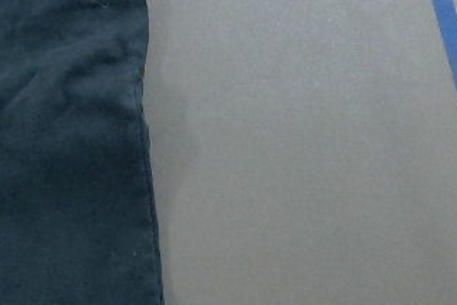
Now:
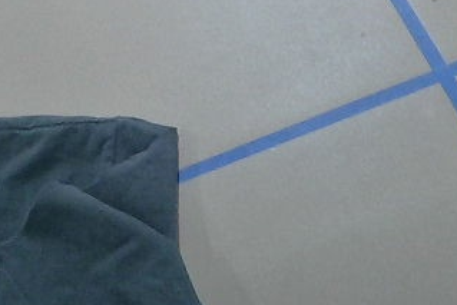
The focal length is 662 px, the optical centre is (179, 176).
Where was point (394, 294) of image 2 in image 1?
[271, 40]
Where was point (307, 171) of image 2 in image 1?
out of view
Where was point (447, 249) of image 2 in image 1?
[340, 4]
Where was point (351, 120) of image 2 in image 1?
out of view
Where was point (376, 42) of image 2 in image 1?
out of view
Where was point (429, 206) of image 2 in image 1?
out of view
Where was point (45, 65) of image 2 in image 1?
out of view
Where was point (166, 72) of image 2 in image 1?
out of view
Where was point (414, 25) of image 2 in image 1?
out of view
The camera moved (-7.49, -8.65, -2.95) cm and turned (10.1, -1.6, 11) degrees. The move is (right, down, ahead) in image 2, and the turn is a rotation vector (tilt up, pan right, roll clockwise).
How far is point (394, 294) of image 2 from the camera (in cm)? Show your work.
Same point in image 1: (271, 40)
Lens distortion: small
Without the rotation = (271, 40) rotated by (-10.1, 1.6, -11) degrees = (271, 141)
Shift in y = 141 - 294 = -153 px
Pixels from centre = 141 - 176 = -35 px
Depth = (focal length * move down - pixels from centre * move ahead) / shift = (662 * (-8.65) - (-35) * (-2.95)) / (-153) = (-5726.3 - 103.25) / (-153) = -5829.55 / (-153) = 38.1 cm
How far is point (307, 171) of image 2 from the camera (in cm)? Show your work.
Same point in image 1: out of view, so can't triangulate
Estimated depth: about 42.8 cm
